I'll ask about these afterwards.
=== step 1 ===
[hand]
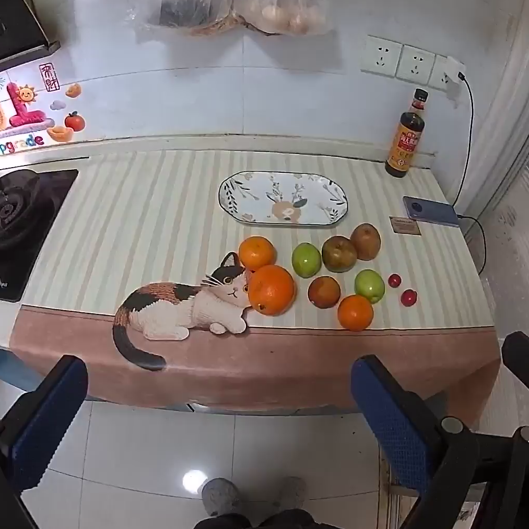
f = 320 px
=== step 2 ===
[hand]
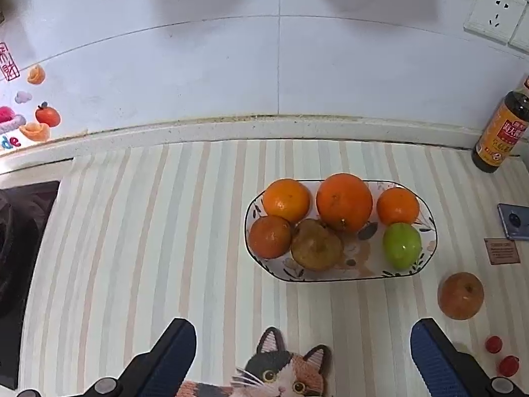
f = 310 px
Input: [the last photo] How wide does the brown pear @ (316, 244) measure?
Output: ~0.065m
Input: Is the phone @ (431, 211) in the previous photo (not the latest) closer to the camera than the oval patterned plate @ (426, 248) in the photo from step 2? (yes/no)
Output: No
